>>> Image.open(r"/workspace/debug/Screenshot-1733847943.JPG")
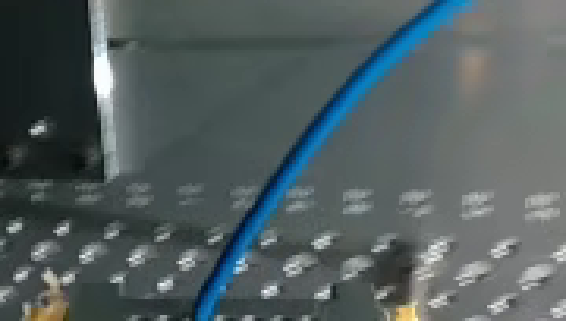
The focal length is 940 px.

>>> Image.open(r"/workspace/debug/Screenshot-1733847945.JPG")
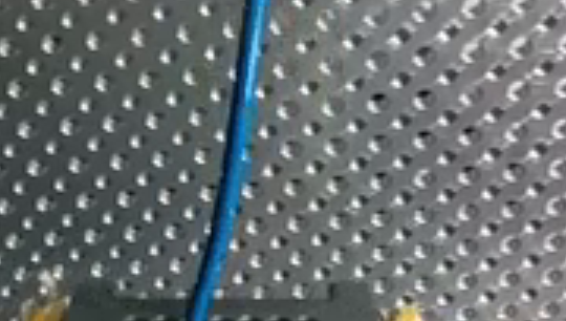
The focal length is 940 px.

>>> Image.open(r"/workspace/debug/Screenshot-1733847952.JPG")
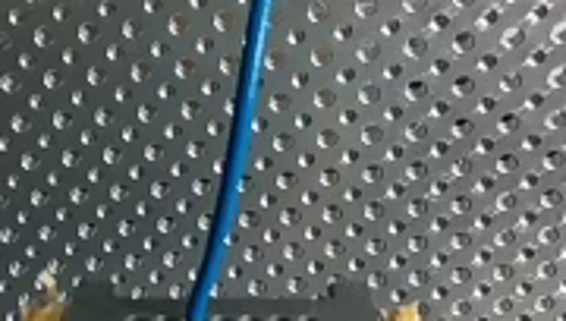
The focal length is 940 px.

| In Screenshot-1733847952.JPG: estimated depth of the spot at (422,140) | 43.5 centimeters |
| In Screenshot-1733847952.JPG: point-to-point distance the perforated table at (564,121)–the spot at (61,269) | 25.0 centimeters |
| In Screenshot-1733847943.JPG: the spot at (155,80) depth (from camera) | 33.3 centimeters |
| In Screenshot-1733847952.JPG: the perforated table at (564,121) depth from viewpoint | 43.1 centimeters |
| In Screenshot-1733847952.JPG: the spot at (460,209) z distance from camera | 45.4 centimeters |
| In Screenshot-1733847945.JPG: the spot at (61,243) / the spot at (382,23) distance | 18.7 centimeters |
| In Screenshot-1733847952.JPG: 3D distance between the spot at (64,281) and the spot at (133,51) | 13.2 centimeters |
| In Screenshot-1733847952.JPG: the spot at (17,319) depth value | 48.6 centimeters |
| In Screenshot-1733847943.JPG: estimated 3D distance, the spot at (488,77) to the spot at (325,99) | 5.3 centimeters |
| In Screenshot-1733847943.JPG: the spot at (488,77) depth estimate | 31.2 centimeters |
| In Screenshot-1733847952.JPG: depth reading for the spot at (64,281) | 47.3 centimeters |
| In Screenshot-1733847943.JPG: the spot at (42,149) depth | 34.3 centimeters |
